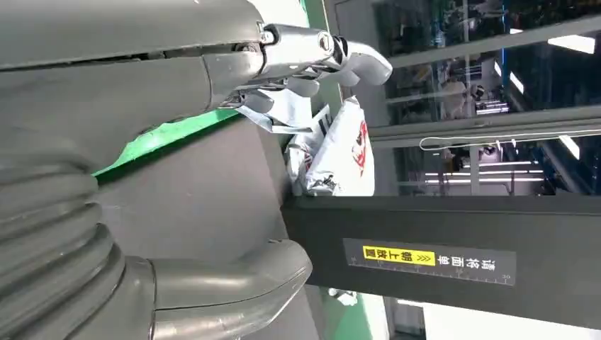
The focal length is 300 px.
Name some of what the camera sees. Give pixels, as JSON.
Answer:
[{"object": "post", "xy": [439, 263]}]

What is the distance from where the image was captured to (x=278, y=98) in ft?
0.87
